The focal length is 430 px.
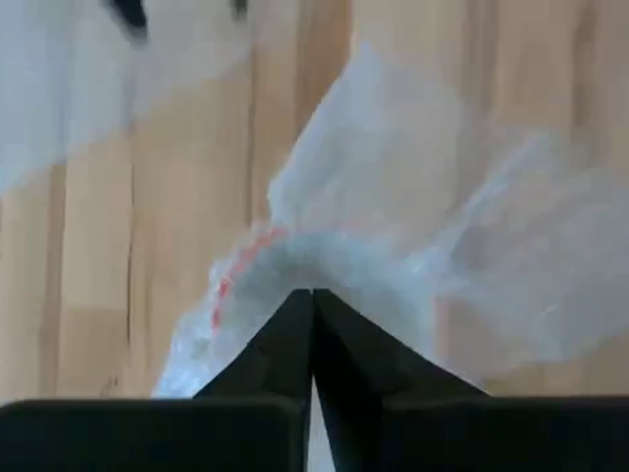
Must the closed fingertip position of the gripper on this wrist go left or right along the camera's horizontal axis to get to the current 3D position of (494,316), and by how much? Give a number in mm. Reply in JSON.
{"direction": "right", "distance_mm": 109}

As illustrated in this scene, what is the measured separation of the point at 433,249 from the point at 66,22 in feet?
0.920

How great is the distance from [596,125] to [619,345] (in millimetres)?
135

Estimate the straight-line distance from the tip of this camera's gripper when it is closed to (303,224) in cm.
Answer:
16.0

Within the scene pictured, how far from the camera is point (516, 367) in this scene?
27.0 cm

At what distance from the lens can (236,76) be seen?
0.882 ft

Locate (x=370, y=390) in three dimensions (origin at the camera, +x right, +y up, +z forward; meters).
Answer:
(0.008, -0.022, 0.062)

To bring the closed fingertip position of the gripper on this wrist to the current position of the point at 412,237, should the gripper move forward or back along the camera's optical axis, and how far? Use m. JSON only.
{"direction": "forward", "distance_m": 0.160}

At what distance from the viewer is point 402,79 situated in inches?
10.72

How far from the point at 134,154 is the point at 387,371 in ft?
0.815

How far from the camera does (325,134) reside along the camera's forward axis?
270mm

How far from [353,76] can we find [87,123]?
17.5cm

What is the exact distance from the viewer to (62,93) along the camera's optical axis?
26.4cm

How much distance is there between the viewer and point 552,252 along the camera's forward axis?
0.894ft

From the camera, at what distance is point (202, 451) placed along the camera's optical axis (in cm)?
3.4

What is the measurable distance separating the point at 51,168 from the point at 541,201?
312mm

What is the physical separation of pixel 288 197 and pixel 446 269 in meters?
0.107

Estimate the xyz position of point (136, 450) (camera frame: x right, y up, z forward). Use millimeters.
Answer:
(-14, -17, 33)

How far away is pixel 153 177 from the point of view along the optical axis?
0.265 meters

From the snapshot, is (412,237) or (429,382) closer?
(429,382)

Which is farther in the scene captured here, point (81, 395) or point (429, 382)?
point (81, 395)

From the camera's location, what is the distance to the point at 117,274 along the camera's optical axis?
0.862ft

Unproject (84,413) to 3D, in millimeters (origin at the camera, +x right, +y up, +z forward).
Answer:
(-18, -14, 32)

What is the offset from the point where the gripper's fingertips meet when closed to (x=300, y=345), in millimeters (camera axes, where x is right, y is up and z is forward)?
(-3, 0, -37)

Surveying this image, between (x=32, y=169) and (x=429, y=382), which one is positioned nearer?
(x=429, y=382)
